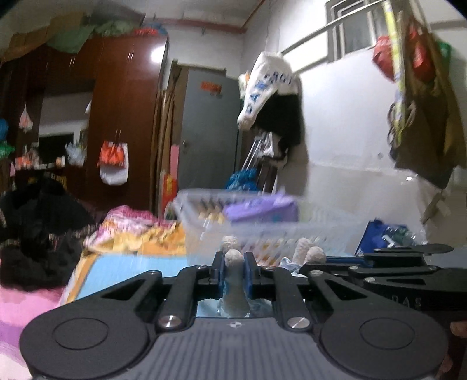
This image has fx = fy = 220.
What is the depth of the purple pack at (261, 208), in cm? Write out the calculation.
Physical size ≈ 12.8 cm
Edge pixels: (223, 210), (298, 207)
Size in the image = √((298 − 223)² + (210 − 207)²) = 75 px
Depth = focal length × physical size / size in the image = 220 × 12.8 / 75 = 37.5 cm
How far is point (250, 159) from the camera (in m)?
2.05
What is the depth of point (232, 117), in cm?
267.1
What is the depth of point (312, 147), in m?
1.31
